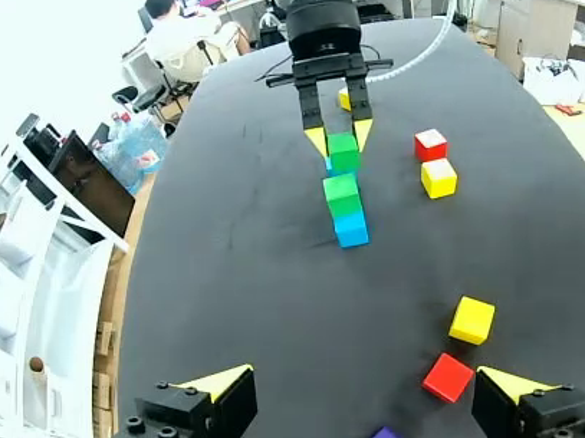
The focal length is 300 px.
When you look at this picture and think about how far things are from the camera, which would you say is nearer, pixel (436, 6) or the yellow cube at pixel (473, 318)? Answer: The yellow cube at pixel (473, 318)
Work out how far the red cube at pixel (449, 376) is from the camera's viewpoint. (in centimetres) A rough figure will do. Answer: 18 centimetres
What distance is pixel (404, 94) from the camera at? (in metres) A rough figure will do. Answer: 0.45 metres
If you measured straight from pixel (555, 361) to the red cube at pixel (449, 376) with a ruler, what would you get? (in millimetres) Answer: 114 millimetres
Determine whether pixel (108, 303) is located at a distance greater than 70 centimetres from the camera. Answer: Yes
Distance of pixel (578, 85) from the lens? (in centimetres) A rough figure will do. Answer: 118 centimetres
